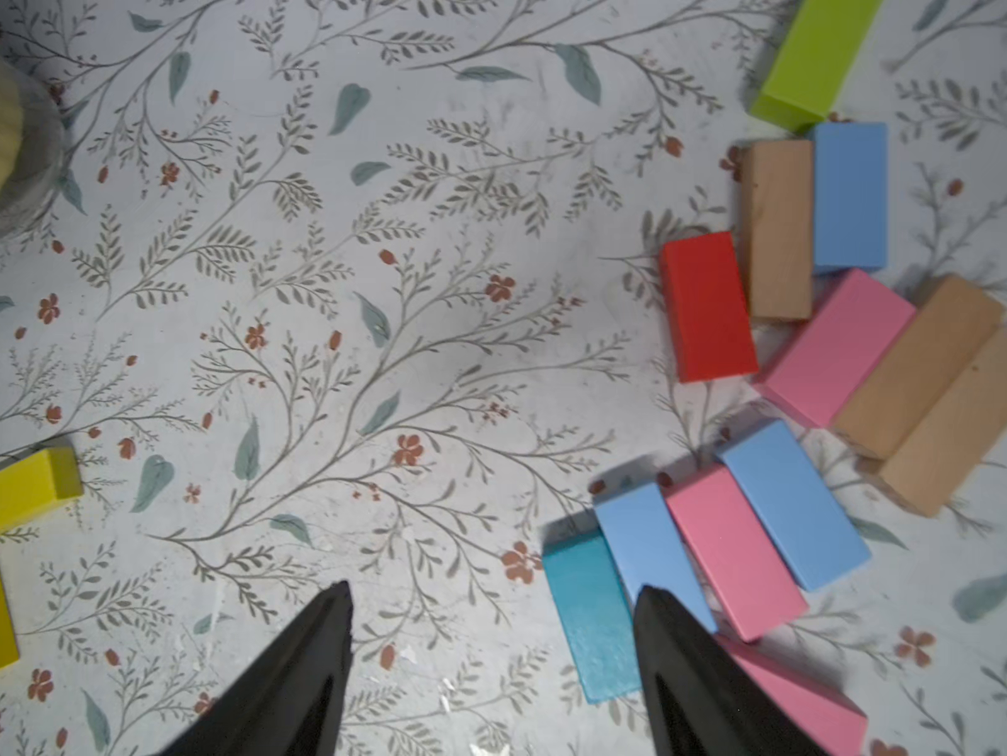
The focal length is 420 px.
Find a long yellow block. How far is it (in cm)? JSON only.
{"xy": [36, 484], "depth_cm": 23.1}
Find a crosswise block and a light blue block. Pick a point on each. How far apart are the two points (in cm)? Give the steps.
Crosswise block: at (577, 562), depth ~ 18.7 cm
Light blue block: at (821, 547), depth ~ 17.2 cm
Difference in the image plane ~ 9.7 cm
Depth difference = 18.7 - 17.2 = 1.5 cm
Total distance = sqrt(difference in the image plane**2 + depth difference**2) = sqrt(9.7**2 + 1.5**2) = 9.8 cm
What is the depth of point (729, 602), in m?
0.176
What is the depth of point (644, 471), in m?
0.200
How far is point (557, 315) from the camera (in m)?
0.212
